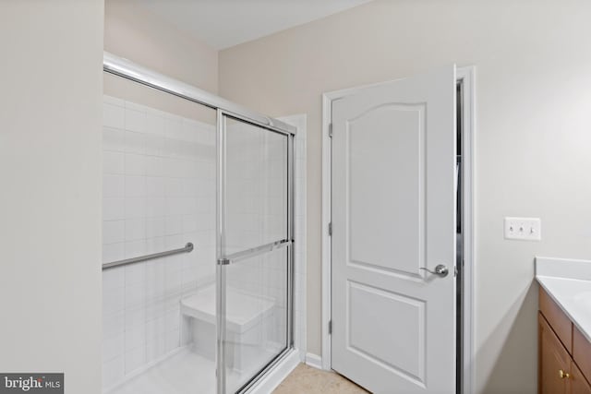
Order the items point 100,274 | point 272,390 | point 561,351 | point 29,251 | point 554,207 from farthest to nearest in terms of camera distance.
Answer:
point 272,390, point 554,207, point 561,351, point 100,274, point 29,251

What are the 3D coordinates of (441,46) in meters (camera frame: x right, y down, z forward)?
(0.88, -0.91, 1.77)

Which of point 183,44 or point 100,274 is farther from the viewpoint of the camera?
point 183,44

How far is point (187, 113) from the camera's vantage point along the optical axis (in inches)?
95.1

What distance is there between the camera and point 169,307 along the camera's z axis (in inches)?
89.2

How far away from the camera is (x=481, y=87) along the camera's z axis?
5.46 feet

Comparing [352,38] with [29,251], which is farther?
[352,38]

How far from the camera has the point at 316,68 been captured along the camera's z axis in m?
2.21

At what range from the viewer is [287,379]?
6.70ft

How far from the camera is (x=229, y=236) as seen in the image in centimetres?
165

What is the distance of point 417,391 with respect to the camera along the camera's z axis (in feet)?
5.58

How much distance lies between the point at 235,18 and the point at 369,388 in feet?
9.11

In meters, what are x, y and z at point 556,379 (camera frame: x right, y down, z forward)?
(1.17, 0.82, 1.31)

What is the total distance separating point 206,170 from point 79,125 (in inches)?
78.7

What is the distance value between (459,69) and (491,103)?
271 mm

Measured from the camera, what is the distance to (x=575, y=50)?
1.49 meters

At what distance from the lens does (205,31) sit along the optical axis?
2.41m

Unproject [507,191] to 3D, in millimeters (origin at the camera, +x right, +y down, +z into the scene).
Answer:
(1169, -31, 1616)

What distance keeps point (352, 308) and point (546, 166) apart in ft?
4.58

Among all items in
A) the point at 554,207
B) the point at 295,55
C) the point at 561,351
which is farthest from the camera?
the point at 295,55

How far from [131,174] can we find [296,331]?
1670 millimetres

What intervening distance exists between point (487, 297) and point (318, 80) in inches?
70.6

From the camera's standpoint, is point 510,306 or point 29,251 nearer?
point 29,251
